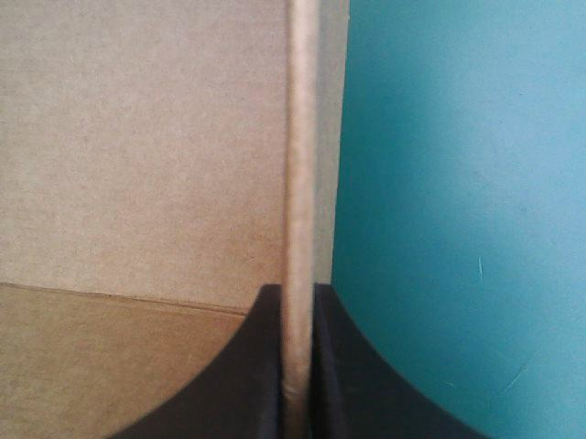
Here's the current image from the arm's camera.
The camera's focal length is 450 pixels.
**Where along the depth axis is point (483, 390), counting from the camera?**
0.241 m

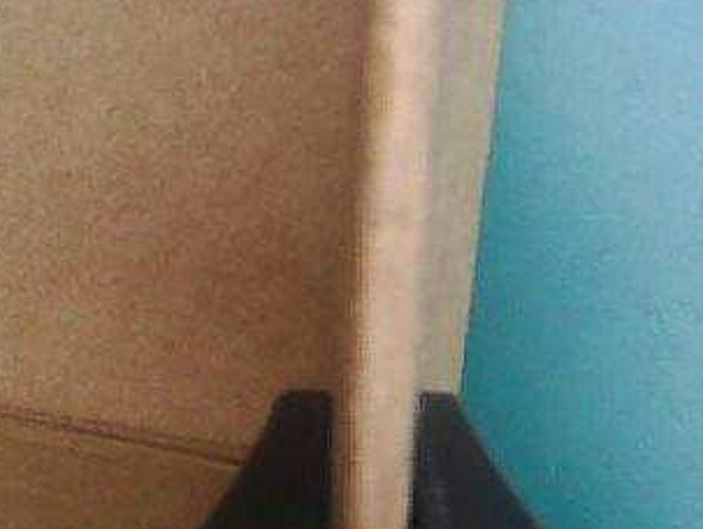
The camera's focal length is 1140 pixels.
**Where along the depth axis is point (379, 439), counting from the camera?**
0.093 m

